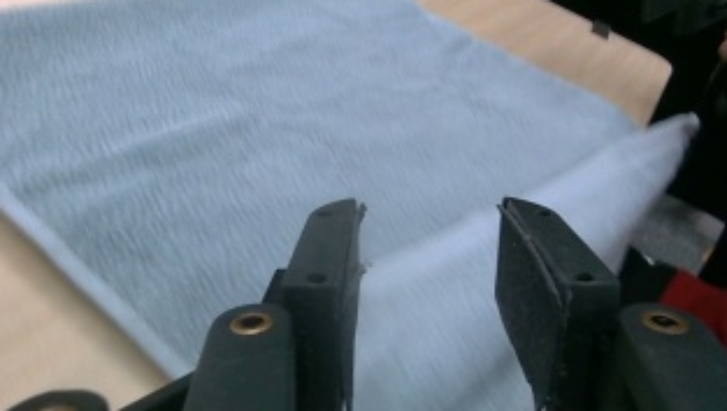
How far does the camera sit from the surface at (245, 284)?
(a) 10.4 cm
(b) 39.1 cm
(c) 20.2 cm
(c)
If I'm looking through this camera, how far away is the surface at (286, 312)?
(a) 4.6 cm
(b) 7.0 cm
(b)
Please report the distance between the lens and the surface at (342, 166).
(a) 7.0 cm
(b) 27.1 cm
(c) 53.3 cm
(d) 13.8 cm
(b)
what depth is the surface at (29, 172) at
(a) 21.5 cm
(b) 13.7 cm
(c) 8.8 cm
(a)
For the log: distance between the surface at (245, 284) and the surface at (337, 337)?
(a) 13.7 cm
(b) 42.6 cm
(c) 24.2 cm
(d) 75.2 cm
(a)
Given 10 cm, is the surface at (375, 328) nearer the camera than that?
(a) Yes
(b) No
(b)
